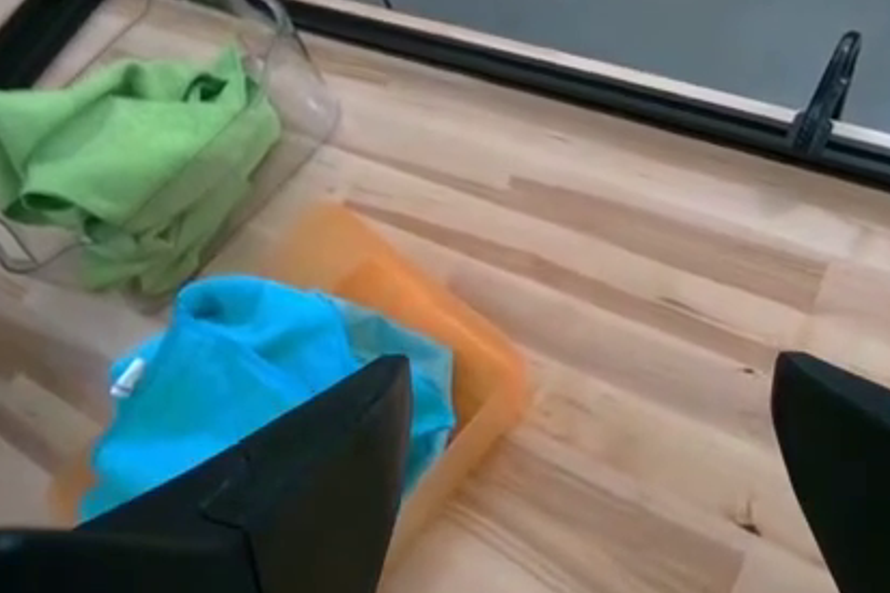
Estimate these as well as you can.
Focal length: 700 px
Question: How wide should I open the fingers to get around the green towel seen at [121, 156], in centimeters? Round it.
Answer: 20 cm

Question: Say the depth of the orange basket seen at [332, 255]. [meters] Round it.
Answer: 0.52 m

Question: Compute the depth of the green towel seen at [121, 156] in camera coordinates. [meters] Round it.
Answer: 0.46 m

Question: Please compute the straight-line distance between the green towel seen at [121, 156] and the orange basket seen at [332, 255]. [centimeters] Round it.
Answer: 15 cm

